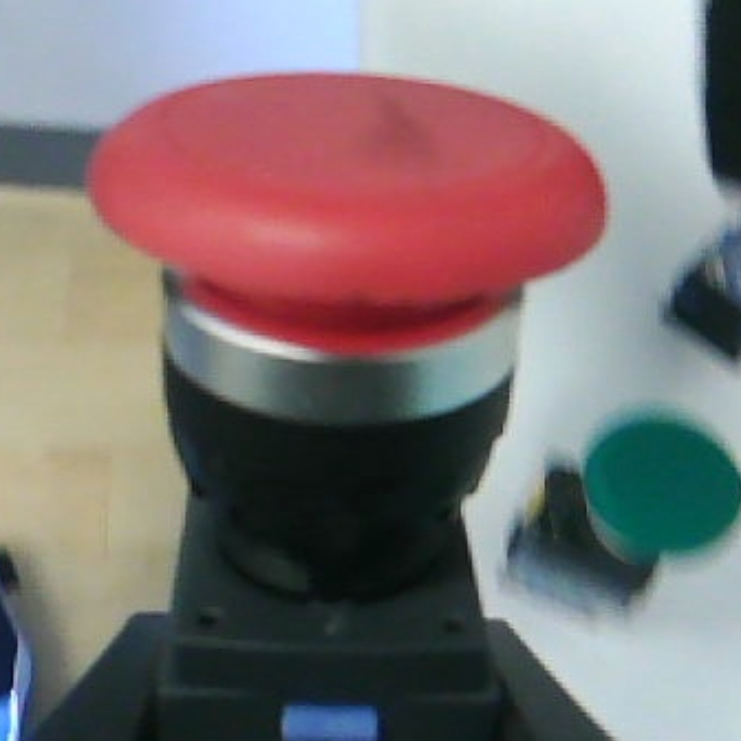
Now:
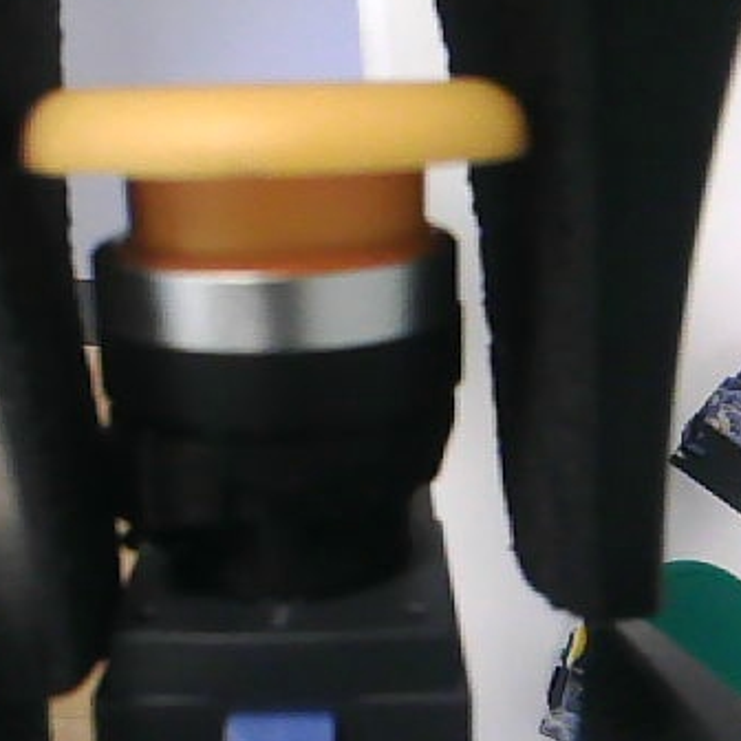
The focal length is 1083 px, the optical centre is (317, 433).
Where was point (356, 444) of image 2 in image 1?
moved
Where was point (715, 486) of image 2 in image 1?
[705, 344]
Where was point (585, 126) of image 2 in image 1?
moved
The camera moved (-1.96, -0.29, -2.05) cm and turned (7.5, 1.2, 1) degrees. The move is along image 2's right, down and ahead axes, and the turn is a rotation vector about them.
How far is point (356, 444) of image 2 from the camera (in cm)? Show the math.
Match in image 1: it moved, so can't triangulate
Depth by eye ≈ 7.8 cm
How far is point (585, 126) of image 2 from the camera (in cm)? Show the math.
Match in image 1: it moved, so can't triangulate
Depth by eye ≈ 7.1 cm
